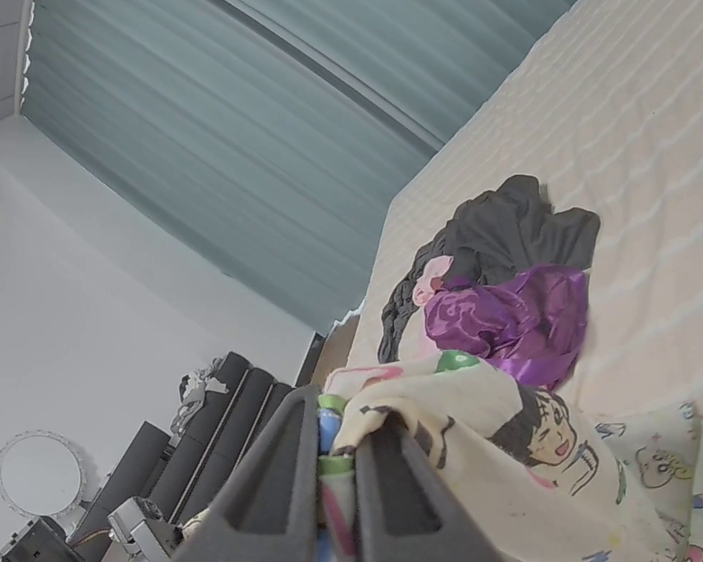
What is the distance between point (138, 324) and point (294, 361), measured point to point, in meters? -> ~1.08 meters
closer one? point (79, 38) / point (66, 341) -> point (79, 38)
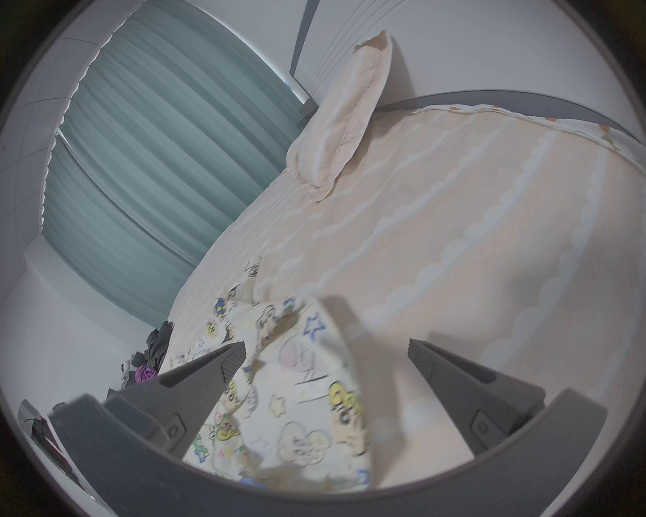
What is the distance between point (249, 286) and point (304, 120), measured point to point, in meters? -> ~1.35 meters
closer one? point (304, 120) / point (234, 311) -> point (234, 311)
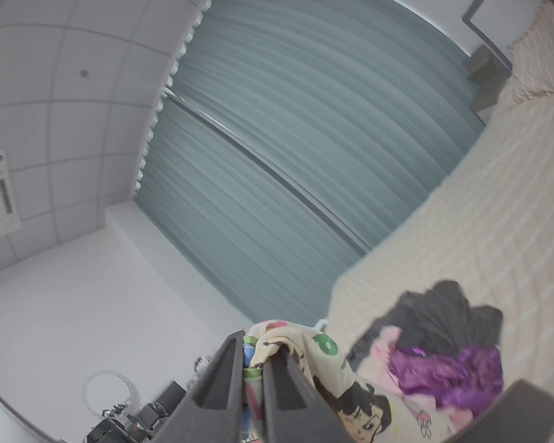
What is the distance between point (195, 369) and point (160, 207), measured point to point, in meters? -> ~2.00 meters
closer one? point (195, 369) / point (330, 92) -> point (330, 92)
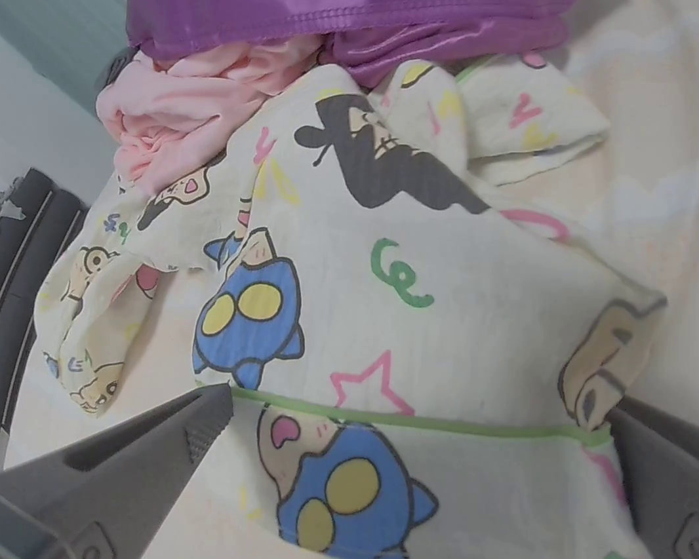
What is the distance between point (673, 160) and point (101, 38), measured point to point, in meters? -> ~2.02 meters
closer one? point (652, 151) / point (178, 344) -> point (652, 151)
